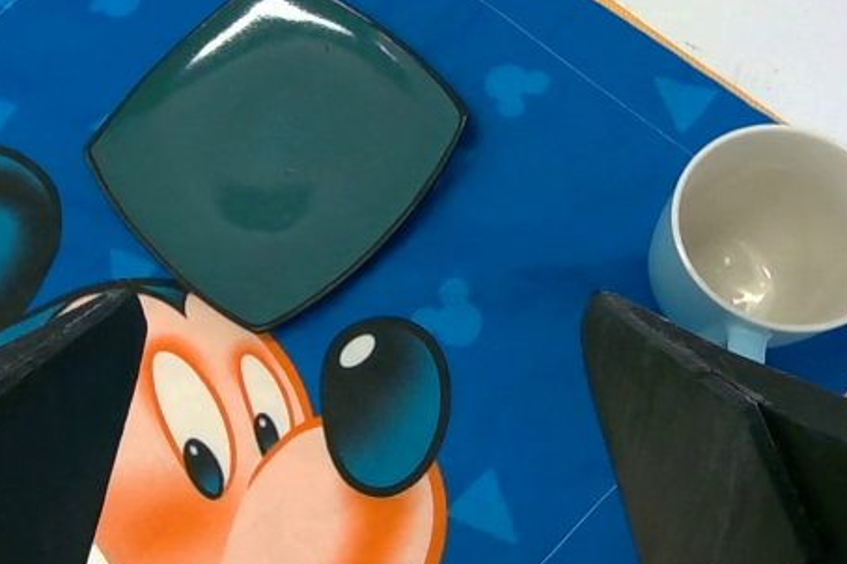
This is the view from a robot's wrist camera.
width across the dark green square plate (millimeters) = 184
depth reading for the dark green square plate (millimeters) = 427
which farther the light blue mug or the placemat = placemat
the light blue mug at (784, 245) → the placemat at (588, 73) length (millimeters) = 139
